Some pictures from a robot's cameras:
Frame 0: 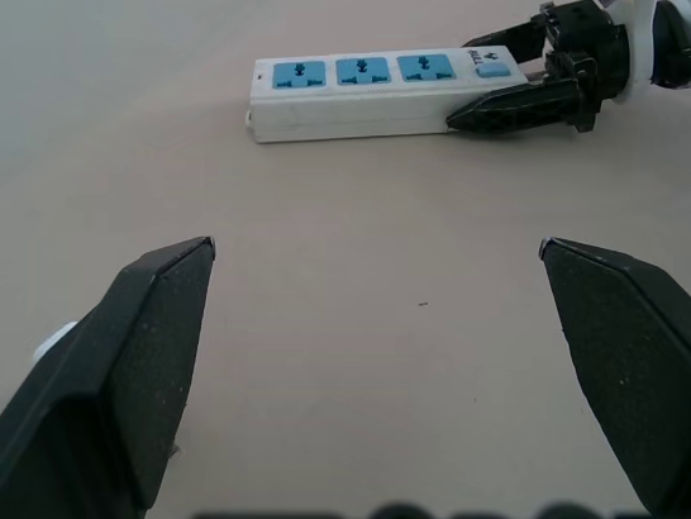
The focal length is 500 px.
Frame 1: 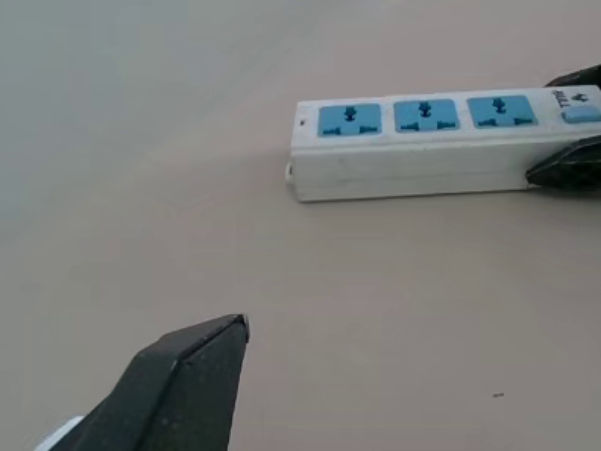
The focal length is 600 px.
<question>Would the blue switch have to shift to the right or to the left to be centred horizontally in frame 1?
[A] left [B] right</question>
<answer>A</answer>
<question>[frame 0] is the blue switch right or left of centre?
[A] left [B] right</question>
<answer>B</answer>
